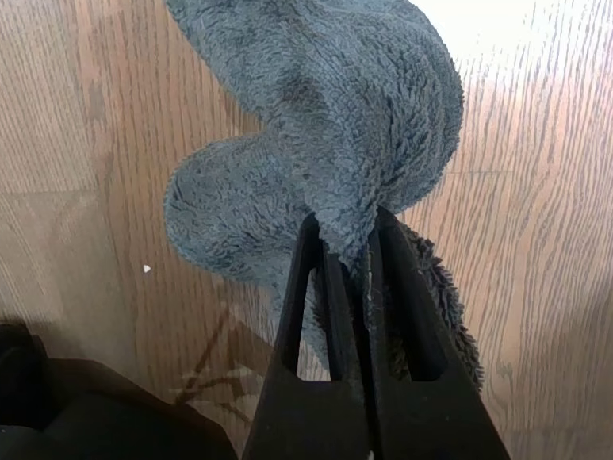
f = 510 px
[request] Of the spot at <581, 218> and the spot at <537, 452>, which one is farther from the camera?
[reply] The spot at <537, 452>.
[request] need distance the spot at <537, 452> to the spot at <211, 391>
[reply] 39.8cm.
[request] How far into the scene is the spot at <10, 291>, counting from the camera?
[reply] 52.4cm.
[request] Range to the spot at <512, 304>?
[reply] 52.5cm.
[request] Where along the depth axis is the spot at <557, 441>, counting from the camera?
[reply] 59.8cm.
